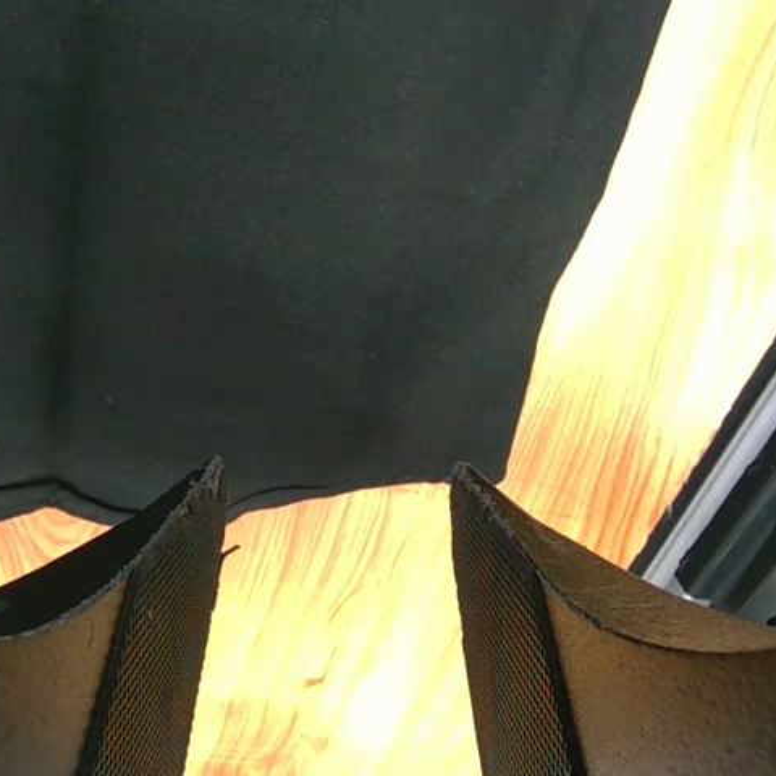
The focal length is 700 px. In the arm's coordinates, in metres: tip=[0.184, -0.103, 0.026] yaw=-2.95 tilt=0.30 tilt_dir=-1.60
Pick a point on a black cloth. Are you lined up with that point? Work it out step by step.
Black cloth: at (130, 243)
Where the gripper would land: (331, 408)
Gap right in the image ≈ -0.041 m
Gap up in the image ≈ 0.044 m
Image right, in the arm's axes = (cos(yaw), sin(yaw)) = (cos(-2.95), sin(-2.95)) = (-0.982, -0.190)
Image up, in the arm's axes = (-sin(yaw), cos(yaw)) = (0.190, -0.982)
Move = gap right × image right + gap up × image up = -0.041 × (-0.982, -0.190) + 0.044 × (0.190, -0.982) = (0.049, -0.035) m
New position = tip + move = (0.184, -0.103) + (0.049, -0.035) = (0.233, -0.138) m
Distance to move = √(0.049² + (-0.035)²) = 0.060 m
Lined up (within 0.02 m)? 0.060 ≥ 0.02, so no
